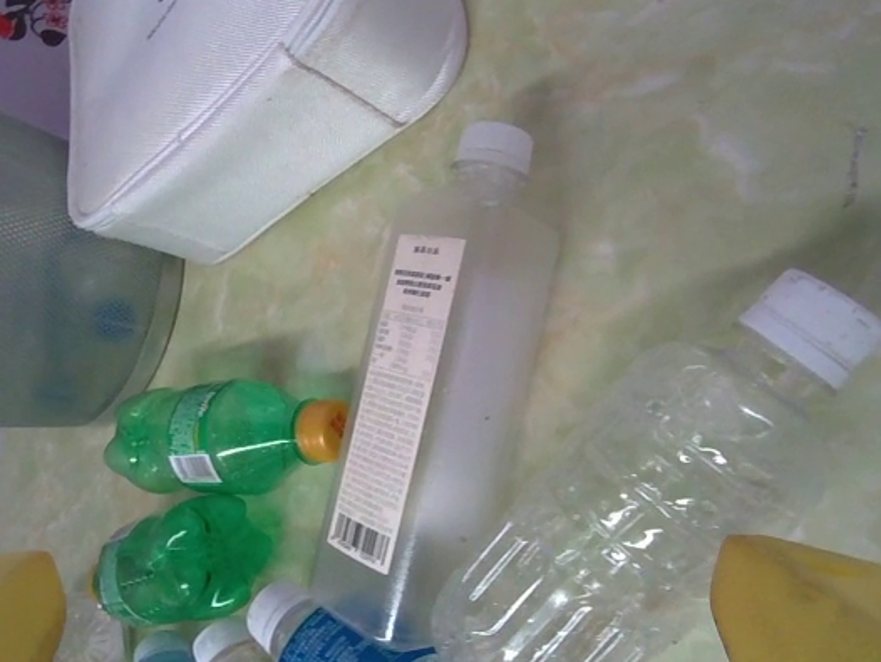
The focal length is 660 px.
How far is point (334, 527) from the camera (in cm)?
25.6
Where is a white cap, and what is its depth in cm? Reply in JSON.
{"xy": [801, 315], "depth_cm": 17.3}
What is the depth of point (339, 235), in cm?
37.2
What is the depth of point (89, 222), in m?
0.389
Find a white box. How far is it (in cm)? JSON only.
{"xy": [252, 52], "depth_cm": 30.0}
